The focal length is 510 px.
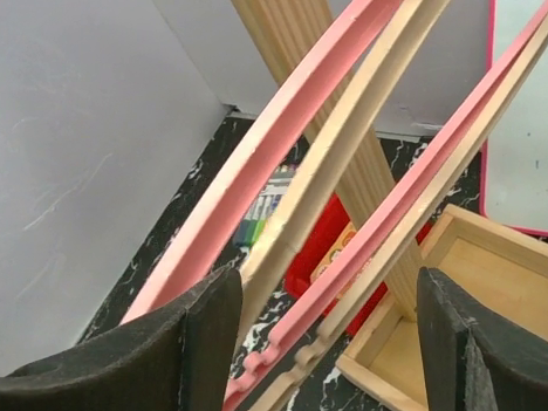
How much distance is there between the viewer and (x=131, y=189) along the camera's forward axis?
0.842 m

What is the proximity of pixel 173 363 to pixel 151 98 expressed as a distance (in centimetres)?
79.1

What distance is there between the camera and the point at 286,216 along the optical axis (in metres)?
0.153

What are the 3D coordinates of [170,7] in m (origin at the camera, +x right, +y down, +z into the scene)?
(-0.151, -0.297, 0.799)

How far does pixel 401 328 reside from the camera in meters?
0.574

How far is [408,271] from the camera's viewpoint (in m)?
0.500

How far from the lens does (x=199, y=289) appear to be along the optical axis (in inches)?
4.92

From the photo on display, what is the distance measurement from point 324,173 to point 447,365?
0.247ft

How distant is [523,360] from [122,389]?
58 millimetres

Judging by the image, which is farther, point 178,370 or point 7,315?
point 7,315

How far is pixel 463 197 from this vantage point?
649 mm

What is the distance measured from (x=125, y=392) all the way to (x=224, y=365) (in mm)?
56

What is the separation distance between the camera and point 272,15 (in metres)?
0.260

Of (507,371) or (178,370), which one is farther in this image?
(178,370)

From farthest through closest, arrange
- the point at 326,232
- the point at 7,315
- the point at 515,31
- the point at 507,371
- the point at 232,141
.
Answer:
the point at 232,141
the point at 7,315
the point at 326,232
the point at 515,31
the point at 507,371

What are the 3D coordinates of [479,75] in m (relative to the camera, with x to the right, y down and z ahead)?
(0.266, -0.169, 0.629)

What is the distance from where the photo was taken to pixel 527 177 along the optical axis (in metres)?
0.550
